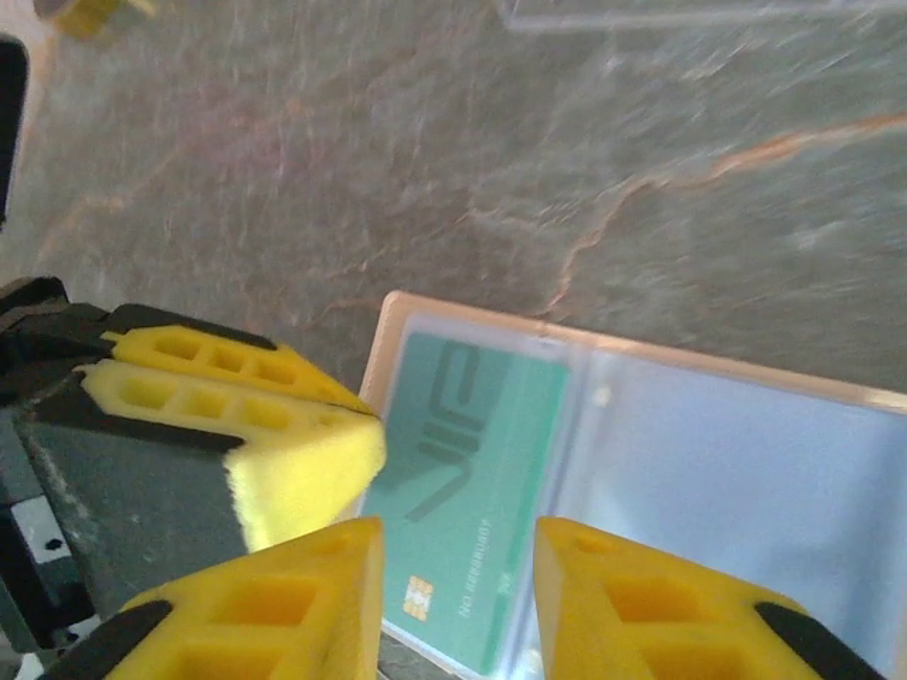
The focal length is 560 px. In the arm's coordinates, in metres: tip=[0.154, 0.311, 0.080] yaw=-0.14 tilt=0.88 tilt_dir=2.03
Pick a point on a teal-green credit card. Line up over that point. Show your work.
Teal-green credit card: at (474, 414)
Spot straight below the gripper: (597, 516)
Offset right in the picture ≈ -0.037 m
Offset up in the picture ≈ 0.029 m
Picture right, in the arm's axes = (cos(yaw), sin(yaw)) = (cos(-0.14), sin(-0.14)) = (0.990, -0.140)
Picture up, in the arm's axes = (-sin(yaw), cos(yaw)) = (0.140, 0.990)
Move = offset right × picture right + offset up × picture up = -0.037 × (0.990, -0.140) + 0.029 × (0.140, 0.990) = (-0.033, 0.034) m
New position = tip + move = (0.154, 0.311) + (-0.033, 0.034) = (0.121, 0.345) m
Distance to move = √((-0.033)² + 0.034²) = 0.047 m
Already lined up (within 0.02 m)? 0.047 ≥ 0.02, so no
